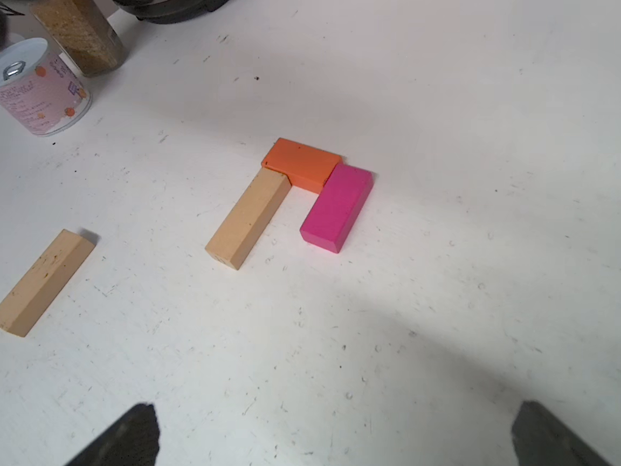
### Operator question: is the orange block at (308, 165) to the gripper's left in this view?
yep

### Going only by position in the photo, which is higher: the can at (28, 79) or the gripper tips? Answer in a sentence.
The can at (28, 79) is higher in the photo.

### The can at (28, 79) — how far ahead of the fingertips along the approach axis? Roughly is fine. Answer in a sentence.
The can at (28, 79) lies ahead of the gripper tips, along the gripper axis, by 31 cm.

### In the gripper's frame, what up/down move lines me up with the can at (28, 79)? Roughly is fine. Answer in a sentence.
The up/down offset of the can at (28, 79) from the tool axis, in the tool frame, is 4 cm up.

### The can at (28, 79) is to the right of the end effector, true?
nope

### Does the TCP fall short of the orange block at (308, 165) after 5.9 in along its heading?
yep

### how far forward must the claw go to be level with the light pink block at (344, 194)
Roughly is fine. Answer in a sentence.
The forward offset of the light pink block at (344, 194) from the gripper's fingertips along the tool axis is 17 cm.

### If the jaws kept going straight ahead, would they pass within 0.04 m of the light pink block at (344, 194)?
yep

